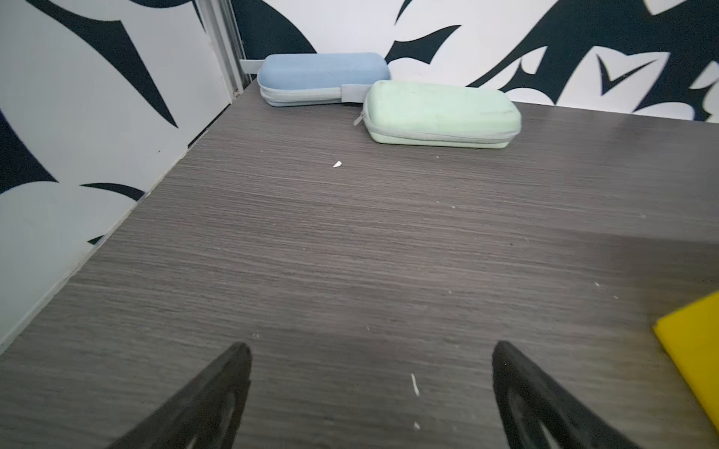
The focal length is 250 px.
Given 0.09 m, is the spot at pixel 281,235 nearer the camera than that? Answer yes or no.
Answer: no
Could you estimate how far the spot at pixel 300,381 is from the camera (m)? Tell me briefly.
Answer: Looks like 0.142 m.
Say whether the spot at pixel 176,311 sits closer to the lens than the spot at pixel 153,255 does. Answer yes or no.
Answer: yes
